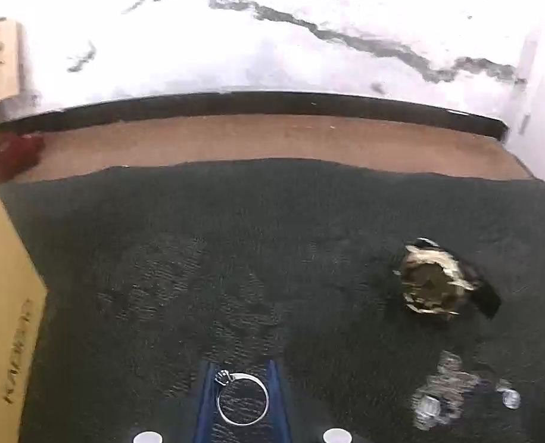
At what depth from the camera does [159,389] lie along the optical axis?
0.192 metres

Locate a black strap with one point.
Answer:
(486, 297)

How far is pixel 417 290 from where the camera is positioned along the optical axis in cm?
24.0

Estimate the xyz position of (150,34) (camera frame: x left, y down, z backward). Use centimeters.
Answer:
(44.5, -74.5, -124.0)

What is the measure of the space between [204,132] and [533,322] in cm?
130.9

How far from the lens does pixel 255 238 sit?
29.6 centimetres

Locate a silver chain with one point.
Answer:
[443, 399]

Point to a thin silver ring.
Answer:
(241, 399)

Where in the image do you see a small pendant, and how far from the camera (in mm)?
(510, 399), 194 mm

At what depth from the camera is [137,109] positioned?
142.4 cm

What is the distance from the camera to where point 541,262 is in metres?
0.307

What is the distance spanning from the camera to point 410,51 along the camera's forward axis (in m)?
1.388

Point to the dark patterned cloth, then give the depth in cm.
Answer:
(175,298), 24.4 cm

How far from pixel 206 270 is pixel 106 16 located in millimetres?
1351

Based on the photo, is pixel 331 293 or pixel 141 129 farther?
pixel 141 129

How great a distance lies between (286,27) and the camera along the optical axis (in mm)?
1299

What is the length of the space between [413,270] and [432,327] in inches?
1.79

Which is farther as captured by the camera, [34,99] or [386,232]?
[34,99]

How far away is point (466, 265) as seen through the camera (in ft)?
0.852

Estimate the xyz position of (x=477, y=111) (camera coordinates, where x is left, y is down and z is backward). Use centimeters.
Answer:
(-102.7, -58.3, -156.8)

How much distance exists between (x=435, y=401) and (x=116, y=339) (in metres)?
0.213

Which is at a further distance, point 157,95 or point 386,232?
point 157,95
